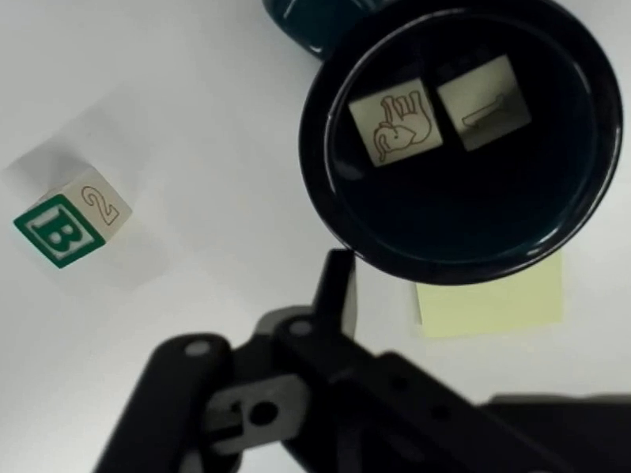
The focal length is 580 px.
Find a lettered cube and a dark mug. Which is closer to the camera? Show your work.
Lettered cube: pixel (79, 214), depth ≈ 26.3 cm
Dark mug: pixel (462, 126), depth ≈ 23.8 cm
Depths: 23.8 < 26.3
Closer to the camera: dark mug
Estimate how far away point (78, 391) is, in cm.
35.4
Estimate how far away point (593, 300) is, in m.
0.335
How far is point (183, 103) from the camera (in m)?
0.275
